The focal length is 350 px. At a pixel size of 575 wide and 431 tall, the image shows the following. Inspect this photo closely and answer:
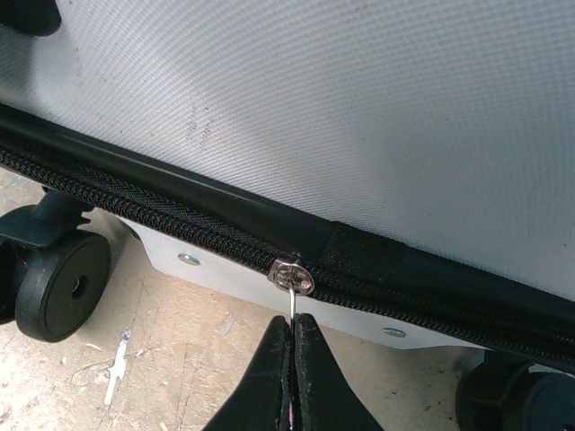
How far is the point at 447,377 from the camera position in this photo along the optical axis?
0.215 m

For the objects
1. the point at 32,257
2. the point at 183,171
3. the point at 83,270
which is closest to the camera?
the point at 183,171

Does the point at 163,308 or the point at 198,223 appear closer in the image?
the point at 198,223

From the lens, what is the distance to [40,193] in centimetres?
22.9

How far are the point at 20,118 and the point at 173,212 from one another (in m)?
0.049

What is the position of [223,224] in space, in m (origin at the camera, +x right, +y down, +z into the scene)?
(-0.018, 0.003, 0.098)

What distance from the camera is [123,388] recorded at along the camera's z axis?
18.8cm

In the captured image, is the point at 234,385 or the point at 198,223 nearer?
the point at 198,223

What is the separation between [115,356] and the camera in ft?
0.637

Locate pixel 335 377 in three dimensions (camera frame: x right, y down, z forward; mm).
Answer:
(8, 29, 62)

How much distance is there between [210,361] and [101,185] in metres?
0.138

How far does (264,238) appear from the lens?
9.7 cm

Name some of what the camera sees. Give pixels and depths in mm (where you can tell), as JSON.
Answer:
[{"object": "zipper slider", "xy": [292, 274]}, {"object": "black wheel", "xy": [58, 283], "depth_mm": 163}]

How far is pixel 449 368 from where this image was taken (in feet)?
0.714

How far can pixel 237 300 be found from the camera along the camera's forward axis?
21.7 cm

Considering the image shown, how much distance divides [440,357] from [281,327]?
17.9 centimetres

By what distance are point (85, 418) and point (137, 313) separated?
5.6cm

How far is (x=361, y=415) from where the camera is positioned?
5.2cm
